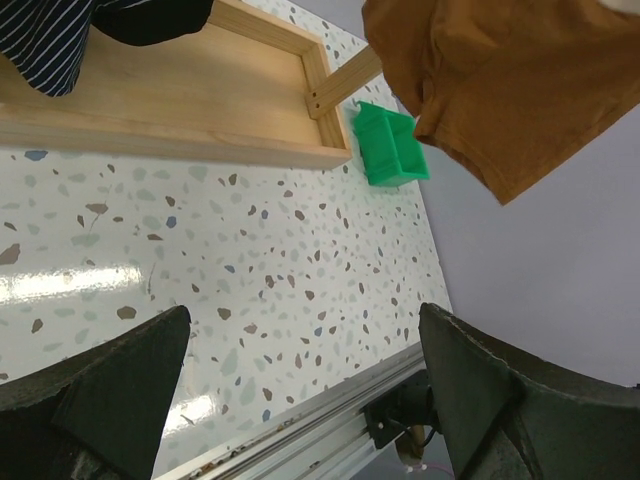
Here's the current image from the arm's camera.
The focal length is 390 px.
Camera view: the orange-brown cloth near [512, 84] left or right of the gripper? Reply in plain English.
Confirmed: right.
How far does the hand have to reach forward to get level with the orange-brown cloth? No need to be exact. Reply in plain English.
Around 25 cm to go.
